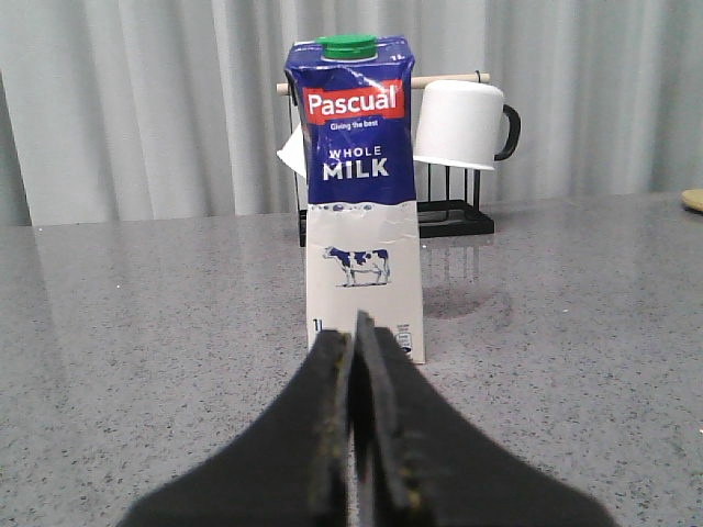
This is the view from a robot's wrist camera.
**Question:** Give the pixel coordinates of the milk.
**Answer:** (360, 199)

**Question:** How far is point (129, 96) from where the picture was taken? Report lengths in millimetres. Leave out the unit.
**Answer:** 742

